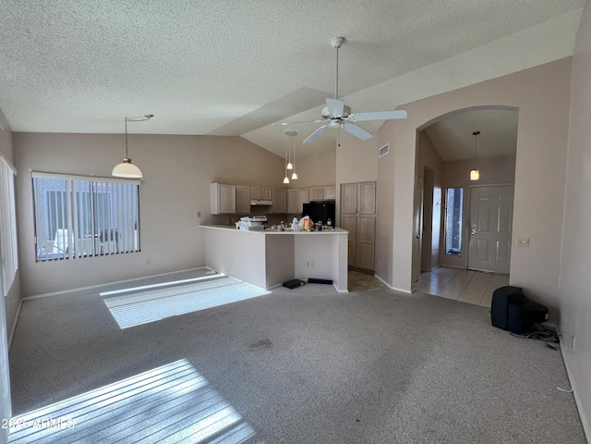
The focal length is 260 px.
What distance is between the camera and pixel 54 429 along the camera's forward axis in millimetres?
1672

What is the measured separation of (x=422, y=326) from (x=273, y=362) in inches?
74.2

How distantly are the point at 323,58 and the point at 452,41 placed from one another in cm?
141

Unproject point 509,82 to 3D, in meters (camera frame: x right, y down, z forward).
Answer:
(2.75, -1.79, 3.29)

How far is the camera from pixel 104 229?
4.83 meters

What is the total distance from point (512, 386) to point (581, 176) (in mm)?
1926

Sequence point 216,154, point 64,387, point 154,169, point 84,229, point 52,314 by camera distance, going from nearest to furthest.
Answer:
point 64,387 → point 52,314 → point 84,229 → point 154,169 → point 216,154

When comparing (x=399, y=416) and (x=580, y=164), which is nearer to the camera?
(x=399, y=416)

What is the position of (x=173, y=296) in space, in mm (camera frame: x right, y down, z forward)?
(-2032, 1235, 4246)

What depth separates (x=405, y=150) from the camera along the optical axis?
428 centimetres

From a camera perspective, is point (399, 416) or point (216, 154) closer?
point (399, 416)

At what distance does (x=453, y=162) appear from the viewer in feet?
20.5

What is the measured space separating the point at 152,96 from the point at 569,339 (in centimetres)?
519

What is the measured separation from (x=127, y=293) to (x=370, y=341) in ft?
13.3

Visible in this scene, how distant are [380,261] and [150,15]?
5007mm

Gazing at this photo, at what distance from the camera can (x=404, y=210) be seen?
4.35m

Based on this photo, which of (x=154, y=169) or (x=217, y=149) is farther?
(x=217, y=149)

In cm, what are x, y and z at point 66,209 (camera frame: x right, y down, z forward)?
(-392, -21, 436)

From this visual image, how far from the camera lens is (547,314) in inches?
115

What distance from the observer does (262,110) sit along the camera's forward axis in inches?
178

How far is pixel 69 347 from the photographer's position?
267 cm

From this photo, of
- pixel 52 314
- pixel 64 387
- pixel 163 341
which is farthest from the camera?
pixel 52 314

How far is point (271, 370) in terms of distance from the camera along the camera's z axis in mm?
2250
